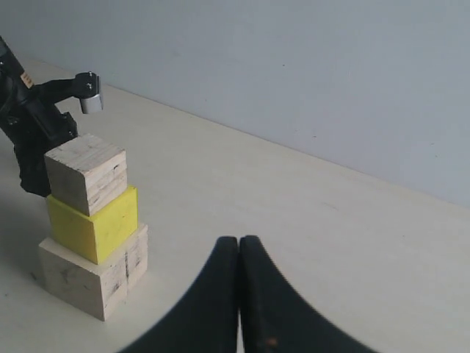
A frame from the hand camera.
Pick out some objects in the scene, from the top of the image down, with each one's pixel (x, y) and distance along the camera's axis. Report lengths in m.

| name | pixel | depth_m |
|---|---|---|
| wooden block | [86, 173] | 0.309 |
| yellow block | [94, 237] | 0.344 |
| wooden block | [97, 290] | 0.372 |

